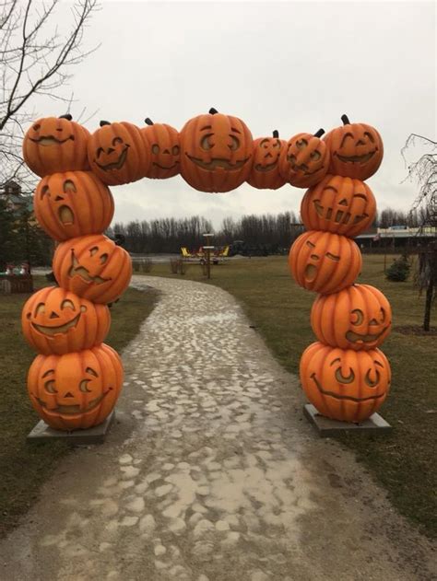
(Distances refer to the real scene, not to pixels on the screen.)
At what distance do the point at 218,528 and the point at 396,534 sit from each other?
4.29 ft

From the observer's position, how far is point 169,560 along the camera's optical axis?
2.94 metres

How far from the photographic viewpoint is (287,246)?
77.6m

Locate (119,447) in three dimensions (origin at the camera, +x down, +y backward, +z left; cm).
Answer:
(165, -456, 103)

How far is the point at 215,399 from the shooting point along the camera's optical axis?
19.7 ft

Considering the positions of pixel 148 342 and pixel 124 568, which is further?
pixel 148 342

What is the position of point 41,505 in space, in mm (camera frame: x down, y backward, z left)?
(1760, -3580, 1447)

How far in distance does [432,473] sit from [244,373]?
362cm

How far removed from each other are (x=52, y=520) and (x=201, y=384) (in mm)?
3484

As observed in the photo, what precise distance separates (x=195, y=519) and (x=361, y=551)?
1.22 metres

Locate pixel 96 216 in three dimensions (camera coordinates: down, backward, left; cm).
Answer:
(-74, -438, 123)

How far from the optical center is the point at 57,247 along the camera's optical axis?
4.57m

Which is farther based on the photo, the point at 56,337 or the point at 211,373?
the point at 211,373

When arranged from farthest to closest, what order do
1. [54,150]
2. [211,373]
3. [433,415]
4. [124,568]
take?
1. [211,373]
2. [433,415]
3. [54,150]
4. [124,568]

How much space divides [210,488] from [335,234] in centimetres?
276

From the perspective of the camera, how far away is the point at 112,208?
4.68 metres

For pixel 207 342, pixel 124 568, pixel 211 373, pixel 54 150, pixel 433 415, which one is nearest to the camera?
pixel 124 568

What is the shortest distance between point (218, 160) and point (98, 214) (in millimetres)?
1316

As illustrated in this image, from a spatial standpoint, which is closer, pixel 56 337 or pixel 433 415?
pixel 56 337

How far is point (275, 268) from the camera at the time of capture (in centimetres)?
3731

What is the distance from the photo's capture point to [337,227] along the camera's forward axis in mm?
4523

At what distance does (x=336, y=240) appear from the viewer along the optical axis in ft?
14.8

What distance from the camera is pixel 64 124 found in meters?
4.19
